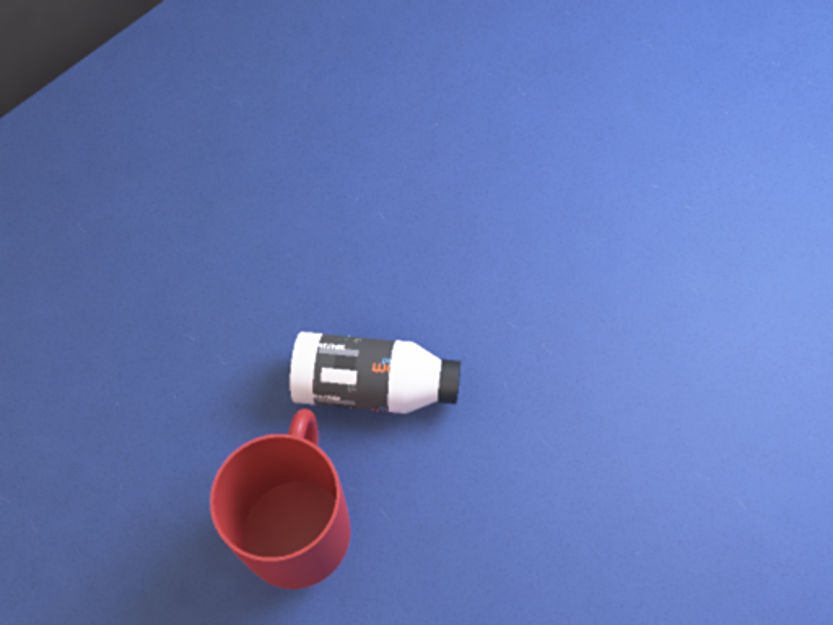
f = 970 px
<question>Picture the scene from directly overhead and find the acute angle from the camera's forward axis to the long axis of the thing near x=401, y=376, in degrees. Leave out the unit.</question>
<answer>80</answer>
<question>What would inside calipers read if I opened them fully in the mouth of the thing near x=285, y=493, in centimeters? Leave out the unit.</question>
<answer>7</answer>
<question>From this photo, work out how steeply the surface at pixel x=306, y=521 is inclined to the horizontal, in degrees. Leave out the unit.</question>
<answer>0</answer>
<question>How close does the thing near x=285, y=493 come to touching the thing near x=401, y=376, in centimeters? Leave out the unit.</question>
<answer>2</answer>
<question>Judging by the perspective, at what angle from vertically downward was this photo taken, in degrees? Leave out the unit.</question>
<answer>27</answer>
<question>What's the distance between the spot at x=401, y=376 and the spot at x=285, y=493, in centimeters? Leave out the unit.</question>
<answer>11</answer>
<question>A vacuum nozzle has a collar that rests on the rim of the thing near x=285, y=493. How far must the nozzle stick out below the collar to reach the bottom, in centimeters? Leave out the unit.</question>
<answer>8</answer>
